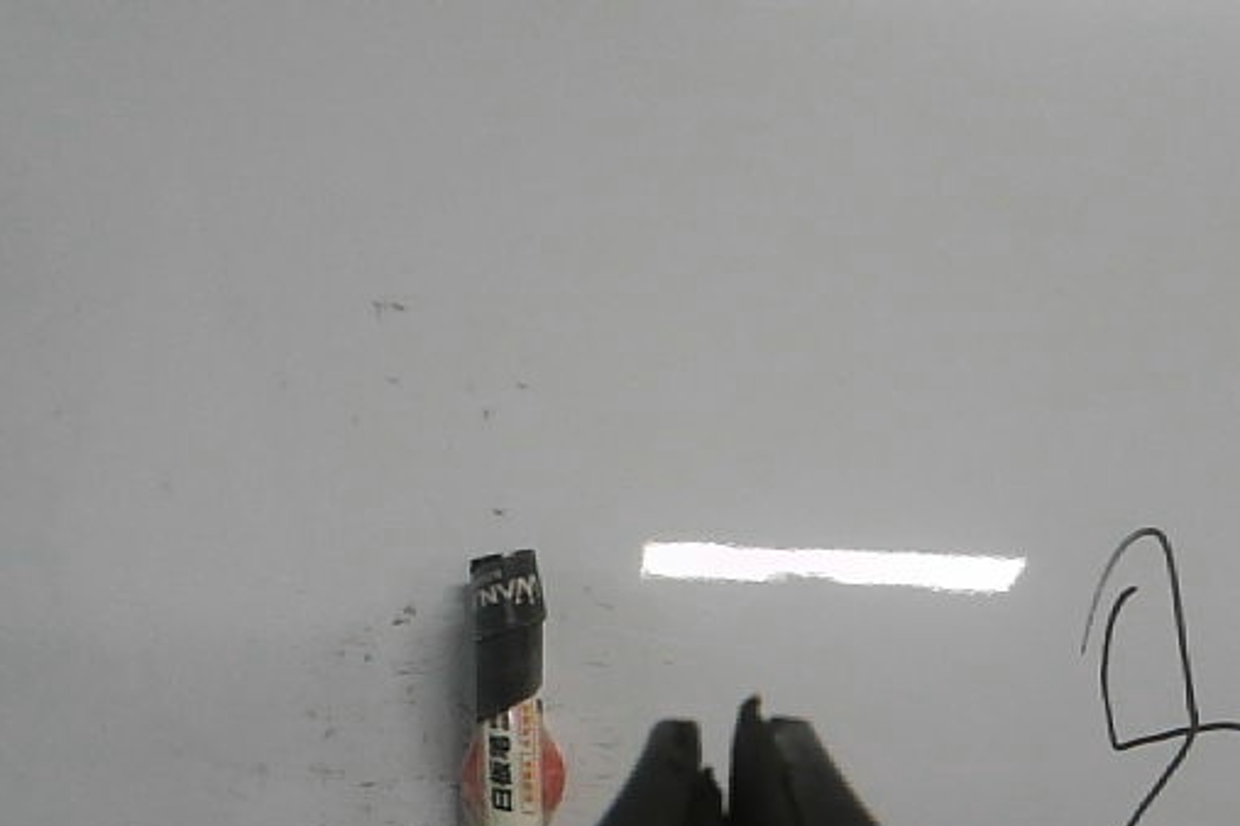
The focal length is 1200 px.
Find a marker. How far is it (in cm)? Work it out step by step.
Pixel: (509, 780)
Edge pixels: (473, 742), (553, 742)
Size in pixels = 553 - 473 = 80 px
Actual size: about 2.4 cm
Depth = focal length * actual size / size in pixels = 1200 * 2.4 / 80 = 36.0 cm
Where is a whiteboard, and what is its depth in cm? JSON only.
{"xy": [353, 299], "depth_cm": 36.4}
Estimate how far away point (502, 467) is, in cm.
36.7
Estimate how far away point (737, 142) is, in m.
0.384
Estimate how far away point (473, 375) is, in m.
0.367
